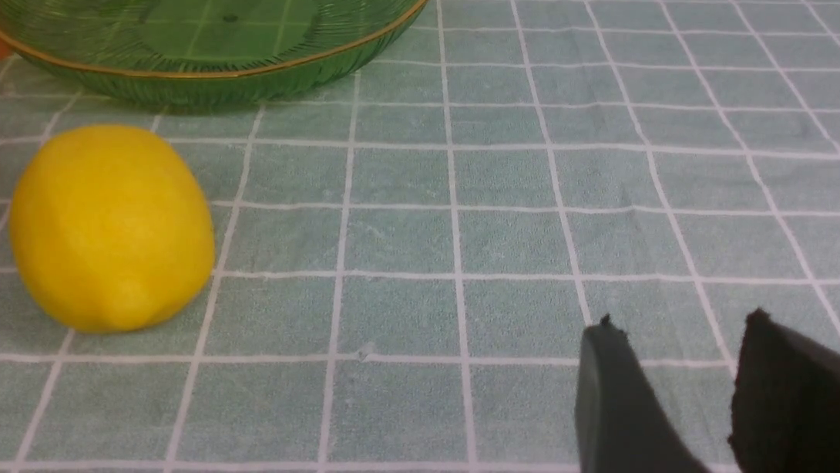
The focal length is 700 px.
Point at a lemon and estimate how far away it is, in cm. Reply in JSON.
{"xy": [111, 225], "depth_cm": 23.1}
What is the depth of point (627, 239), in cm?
30.1
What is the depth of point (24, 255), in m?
0.234
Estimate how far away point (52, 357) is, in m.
0.251
